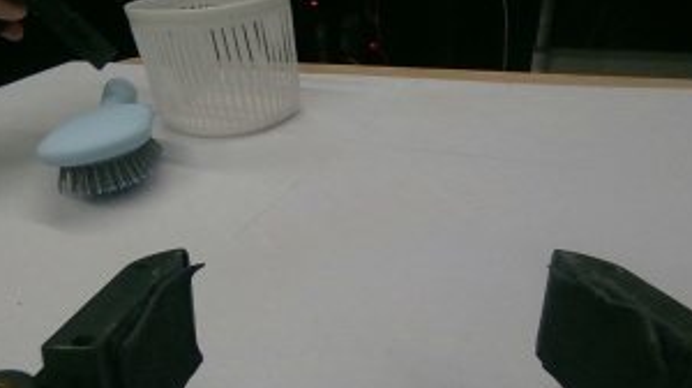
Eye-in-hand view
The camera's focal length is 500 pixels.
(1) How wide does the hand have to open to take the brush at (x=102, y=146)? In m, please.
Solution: 0.055 m
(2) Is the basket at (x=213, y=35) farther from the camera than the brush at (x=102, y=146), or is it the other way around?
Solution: the basket
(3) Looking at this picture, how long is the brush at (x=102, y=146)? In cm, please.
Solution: 8.2 cm
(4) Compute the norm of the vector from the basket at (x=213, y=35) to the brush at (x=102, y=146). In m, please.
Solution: 0.115 m
